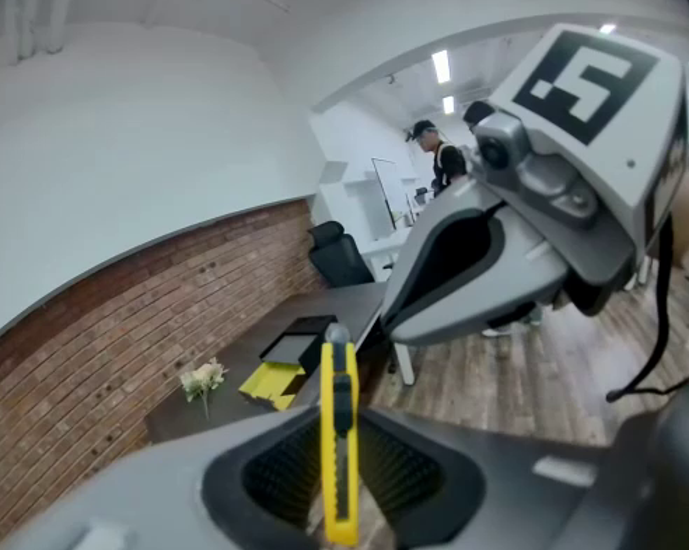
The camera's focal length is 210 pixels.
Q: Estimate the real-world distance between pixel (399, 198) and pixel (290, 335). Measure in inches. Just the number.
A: 112.7
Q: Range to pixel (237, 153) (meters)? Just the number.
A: 1.148
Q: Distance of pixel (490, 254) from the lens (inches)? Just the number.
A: 3.9
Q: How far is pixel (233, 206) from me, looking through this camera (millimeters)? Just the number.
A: 1091
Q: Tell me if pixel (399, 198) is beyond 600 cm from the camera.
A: no
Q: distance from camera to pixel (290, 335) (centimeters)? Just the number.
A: 76.2
